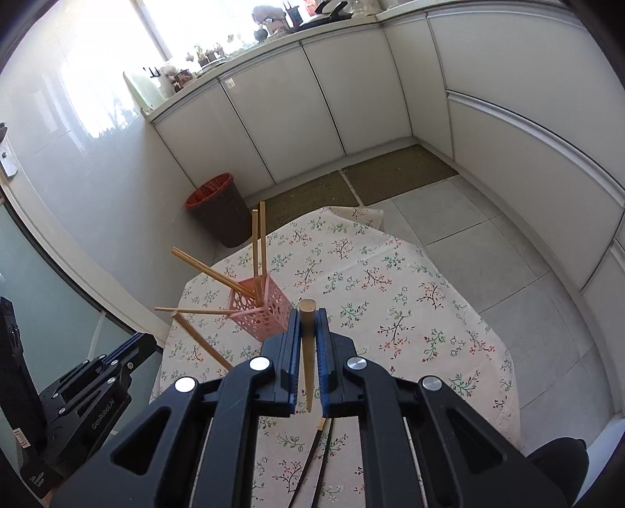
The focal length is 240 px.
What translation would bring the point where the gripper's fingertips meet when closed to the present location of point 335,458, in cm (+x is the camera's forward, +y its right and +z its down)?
(11.4, 3.5, 23.5)

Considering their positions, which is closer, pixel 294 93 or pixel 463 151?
pixel 463 151

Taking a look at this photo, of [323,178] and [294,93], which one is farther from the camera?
[323,178]

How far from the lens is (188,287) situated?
61.9 cm

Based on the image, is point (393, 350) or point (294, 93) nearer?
point (393, 350)

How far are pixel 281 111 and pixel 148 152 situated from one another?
2.102ft

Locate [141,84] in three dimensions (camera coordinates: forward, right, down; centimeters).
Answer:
(76.3, -86.9, -90.4)

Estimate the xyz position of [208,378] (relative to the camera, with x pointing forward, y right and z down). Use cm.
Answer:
(40.0, -19.6, 23.5)

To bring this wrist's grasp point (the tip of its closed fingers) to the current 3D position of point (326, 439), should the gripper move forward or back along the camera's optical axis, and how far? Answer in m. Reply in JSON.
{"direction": "forward", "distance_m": 0.138}

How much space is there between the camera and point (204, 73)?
1.068 m

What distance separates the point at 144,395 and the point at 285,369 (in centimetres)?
57.6

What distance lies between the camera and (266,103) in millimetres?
930

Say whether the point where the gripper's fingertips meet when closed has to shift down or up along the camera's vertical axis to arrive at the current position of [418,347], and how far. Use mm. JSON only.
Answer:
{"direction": "down", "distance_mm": 94}

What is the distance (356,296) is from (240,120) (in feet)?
3.258

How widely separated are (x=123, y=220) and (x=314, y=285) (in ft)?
2.252

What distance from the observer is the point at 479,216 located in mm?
713

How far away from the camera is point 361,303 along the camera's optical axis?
1.310 ft

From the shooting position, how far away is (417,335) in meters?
0.322

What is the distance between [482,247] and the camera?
0.637m

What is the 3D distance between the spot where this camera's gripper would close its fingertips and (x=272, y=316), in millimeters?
244

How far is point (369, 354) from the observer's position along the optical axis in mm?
334

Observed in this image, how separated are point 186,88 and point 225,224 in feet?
2.272

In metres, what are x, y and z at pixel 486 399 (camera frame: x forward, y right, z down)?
(0.212, 0.237, 0.187)

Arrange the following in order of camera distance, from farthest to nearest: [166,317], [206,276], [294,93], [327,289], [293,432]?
[294,93] → [166,317] → [206,276] → [327,289] → [293,432]

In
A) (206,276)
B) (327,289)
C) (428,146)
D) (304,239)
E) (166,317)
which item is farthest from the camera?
(428,146)

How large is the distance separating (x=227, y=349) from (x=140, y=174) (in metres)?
0.803

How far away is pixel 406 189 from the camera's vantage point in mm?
959
